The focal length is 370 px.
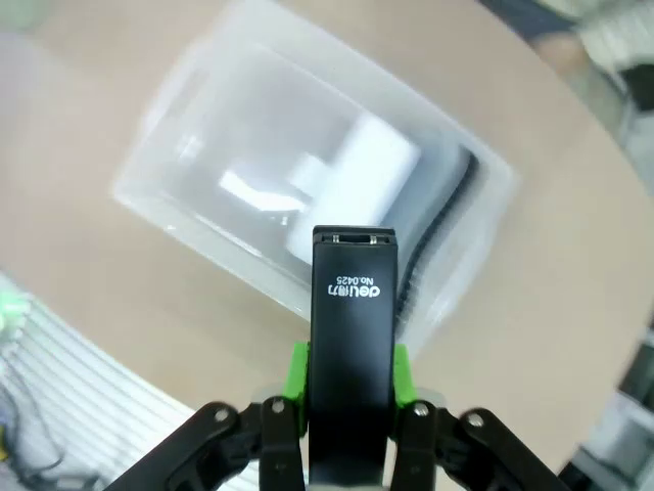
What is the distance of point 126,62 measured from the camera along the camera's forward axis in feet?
1.118

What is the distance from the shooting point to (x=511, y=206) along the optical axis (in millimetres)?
357

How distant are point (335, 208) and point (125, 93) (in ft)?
0.896

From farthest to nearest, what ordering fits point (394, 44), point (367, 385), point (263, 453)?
1. point (394, 44)
2. point (367, 385)
3. point (263, 453)

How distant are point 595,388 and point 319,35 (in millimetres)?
550

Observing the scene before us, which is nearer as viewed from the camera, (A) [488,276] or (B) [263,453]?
(B) [263,453]

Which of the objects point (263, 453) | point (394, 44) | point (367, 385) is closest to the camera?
point (263, 453)

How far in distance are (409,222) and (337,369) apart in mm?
187

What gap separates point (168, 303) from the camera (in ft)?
1.206

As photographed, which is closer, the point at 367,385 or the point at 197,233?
the point at 367,385

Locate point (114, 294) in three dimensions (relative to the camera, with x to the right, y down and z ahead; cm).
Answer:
(-22.5, 4.0, 36.7)

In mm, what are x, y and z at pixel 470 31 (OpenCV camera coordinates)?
(168, -252, 339)

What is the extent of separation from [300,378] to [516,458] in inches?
2.83

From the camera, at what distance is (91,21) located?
0.332 meters

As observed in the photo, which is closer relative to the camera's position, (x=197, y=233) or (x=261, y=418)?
(x=261, y=418)

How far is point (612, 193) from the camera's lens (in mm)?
355

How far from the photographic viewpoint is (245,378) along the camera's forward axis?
37.6cm

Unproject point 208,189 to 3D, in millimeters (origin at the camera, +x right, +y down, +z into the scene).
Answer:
(-110, -67, 356)

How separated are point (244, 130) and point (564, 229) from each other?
36.4cm

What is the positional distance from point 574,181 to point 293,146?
1.050 feet

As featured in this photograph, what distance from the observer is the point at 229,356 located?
1.224 feet

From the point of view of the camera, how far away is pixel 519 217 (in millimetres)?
358

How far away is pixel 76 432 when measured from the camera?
47.6 centimetres
